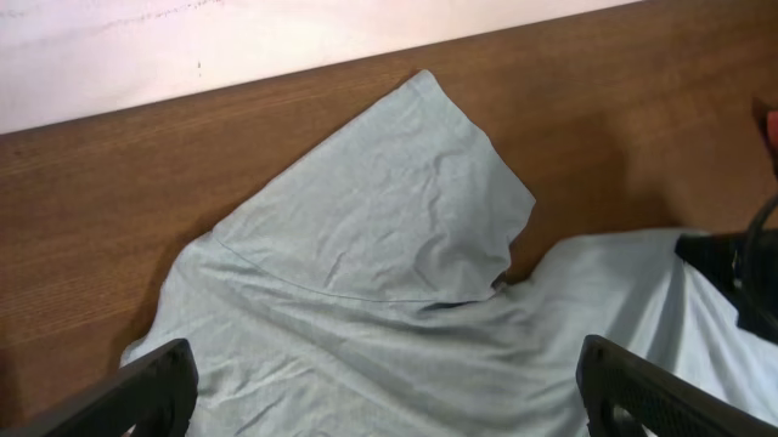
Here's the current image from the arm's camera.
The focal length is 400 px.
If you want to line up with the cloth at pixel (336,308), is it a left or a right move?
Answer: left
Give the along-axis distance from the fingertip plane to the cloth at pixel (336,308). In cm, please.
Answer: 17
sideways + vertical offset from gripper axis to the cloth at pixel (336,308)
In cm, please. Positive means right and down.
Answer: -4, 13
